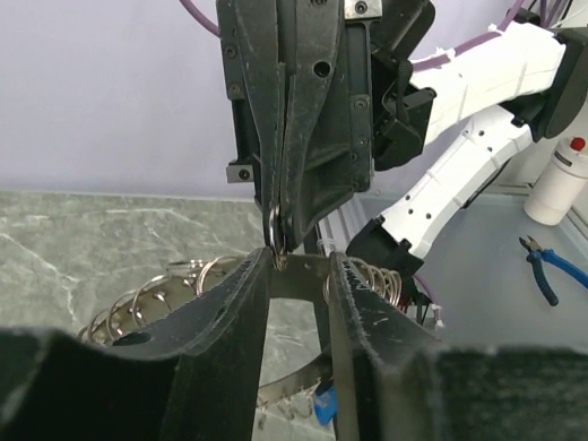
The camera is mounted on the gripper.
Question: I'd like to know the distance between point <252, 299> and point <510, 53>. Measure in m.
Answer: 0.392

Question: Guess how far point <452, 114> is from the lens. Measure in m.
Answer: 0.381

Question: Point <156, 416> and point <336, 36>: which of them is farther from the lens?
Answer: point <336, 36>

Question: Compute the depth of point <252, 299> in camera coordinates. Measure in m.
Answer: 0.111

